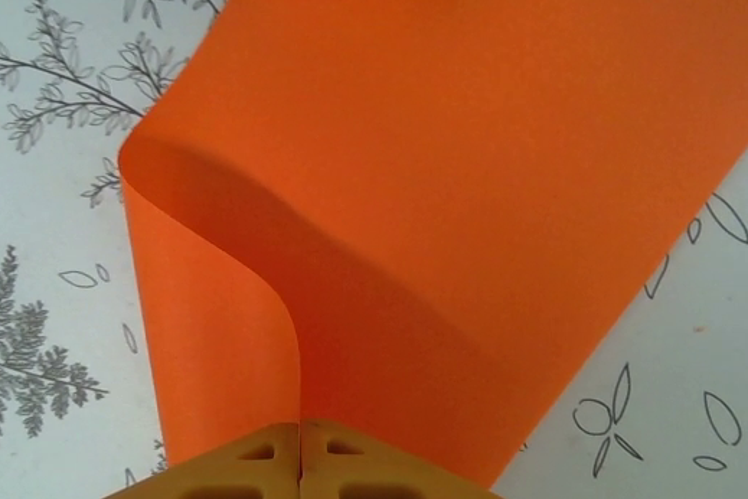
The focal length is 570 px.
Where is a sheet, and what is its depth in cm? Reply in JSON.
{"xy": [483, 188], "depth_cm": 10.4}
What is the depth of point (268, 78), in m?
0.114
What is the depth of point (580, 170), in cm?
10.1
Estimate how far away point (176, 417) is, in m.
0.113
